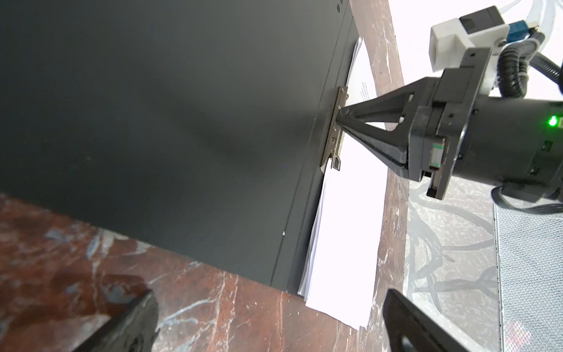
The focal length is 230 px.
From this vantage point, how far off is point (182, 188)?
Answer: Point (182, 188) sits about 10.2 centimeters away.
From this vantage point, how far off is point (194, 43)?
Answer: Point (194, 43) sits about 10.4 centimeters away.
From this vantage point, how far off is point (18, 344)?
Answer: Point (18, 344) sits about 6.2 centimeters away.
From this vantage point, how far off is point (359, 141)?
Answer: Point (359, 141) sits about 21.6 centimeters away.
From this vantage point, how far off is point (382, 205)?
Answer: Point (382, 205) sits about 42.9 centimeters away.
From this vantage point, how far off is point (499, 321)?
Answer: Point (499, 321) sits about 53.5 centimeters away.
